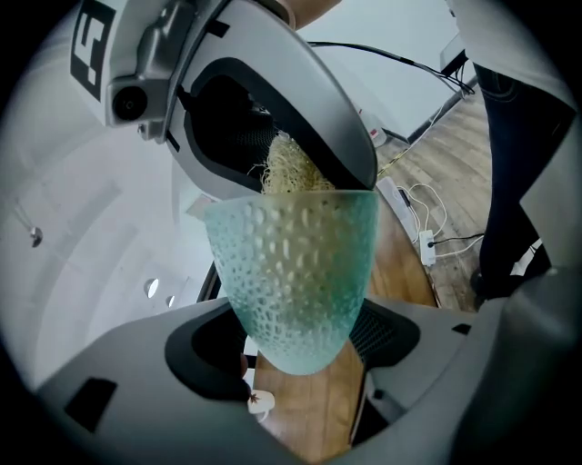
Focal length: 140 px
Estimate the distance from the camera to point (387, 262).
Depth: 23.9 centimetres.
What's the depth to point (297, 291)?
It's roughly 4.5 centimetres from the lens.
Depth reading at point (176, 203)?
About 219.3 centimetres.
Say the depth of point (379, 132).
175.1 centimetres or so.
As seen in the photo, which lies farther from the camera: point (303, 222) or point (401, 159)?
Point (401, 159), I'd say.
Can you estimate how far point (387, 262) is from point (401, 159)?
approx 183.4 centimetres
Report the depth value at point (412, 265).
Looks like 20.4 centimetres.
Could you work out the distance between point (297, 291) and point (379, 132)?
Roughly 274.7 centimetres in a straight line.
